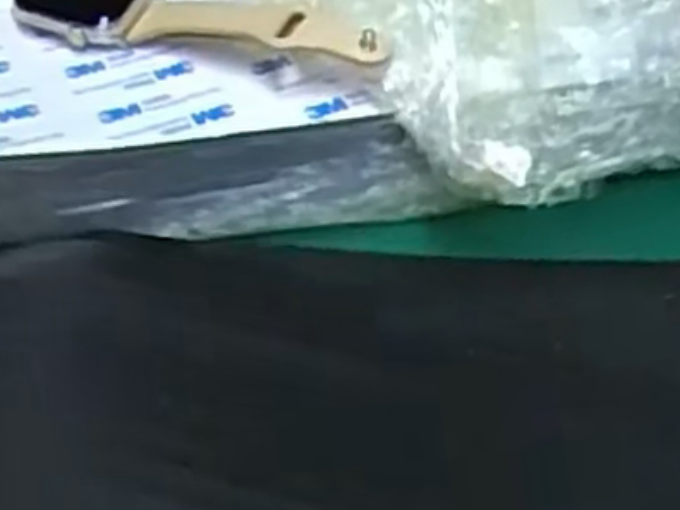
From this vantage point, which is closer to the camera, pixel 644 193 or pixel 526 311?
pixel 526 311

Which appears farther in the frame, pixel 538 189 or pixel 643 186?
pixel 643 186

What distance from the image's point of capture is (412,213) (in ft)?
1.178

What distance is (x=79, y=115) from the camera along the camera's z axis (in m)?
0.342

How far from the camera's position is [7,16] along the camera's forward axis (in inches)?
14.81

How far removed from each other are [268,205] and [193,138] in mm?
31

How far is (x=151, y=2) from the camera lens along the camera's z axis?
0.375 meters

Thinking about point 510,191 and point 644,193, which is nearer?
point 510,191

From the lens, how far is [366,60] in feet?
1.107

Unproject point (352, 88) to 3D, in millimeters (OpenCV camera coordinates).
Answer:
(4, -49, 342)

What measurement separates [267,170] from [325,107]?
2.6 cm

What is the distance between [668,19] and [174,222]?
15.8cm

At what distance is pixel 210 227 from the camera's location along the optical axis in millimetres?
350

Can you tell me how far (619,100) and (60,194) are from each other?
16.5cm

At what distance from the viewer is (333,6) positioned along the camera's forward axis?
35.9 centimetres

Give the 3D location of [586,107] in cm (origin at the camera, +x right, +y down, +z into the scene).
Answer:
(7.1, -4.3, 33.6)

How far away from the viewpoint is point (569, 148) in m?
0.326

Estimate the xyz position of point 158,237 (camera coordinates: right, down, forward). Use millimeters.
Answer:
(-56, -5, 349)

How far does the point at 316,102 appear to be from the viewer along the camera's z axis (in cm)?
34.5

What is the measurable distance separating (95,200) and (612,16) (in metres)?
0.169

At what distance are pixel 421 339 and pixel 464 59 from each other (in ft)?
0.270
